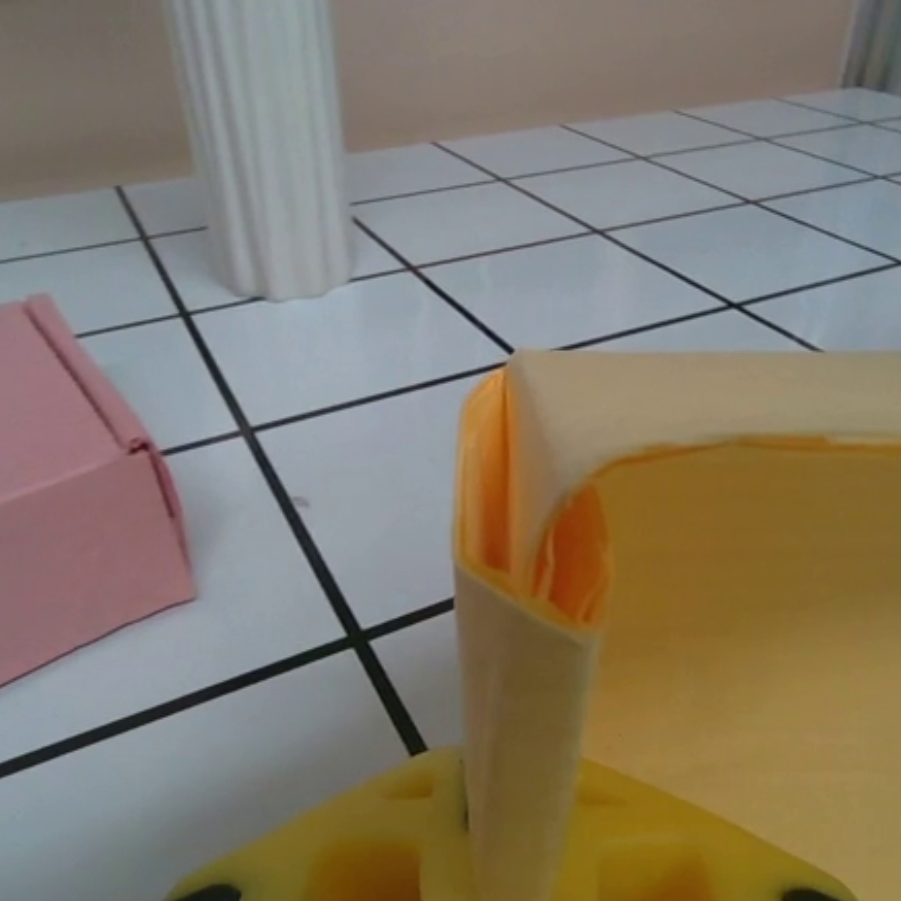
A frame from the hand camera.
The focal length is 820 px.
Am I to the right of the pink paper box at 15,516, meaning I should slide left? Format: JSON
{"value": true}
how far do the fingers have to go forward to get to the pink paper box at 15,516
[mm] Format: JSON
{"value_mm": 75}
